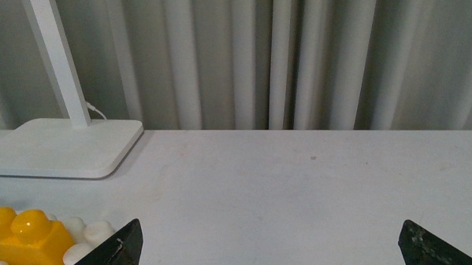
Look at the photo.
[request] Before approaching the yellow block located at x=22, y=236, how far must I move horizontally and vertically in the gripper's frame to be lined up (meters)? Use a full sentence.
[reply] The alignment correction needed for the yellow block located at x=22, y=236 in gripper coordinates is 0.187m left and 0.116m down.
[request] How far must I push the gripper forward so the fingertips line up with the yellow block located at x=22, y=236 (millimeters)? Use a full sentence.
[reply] The remaining forward travel before the fingers are even with the yellow block located at x=22, y=236 is 113mm.
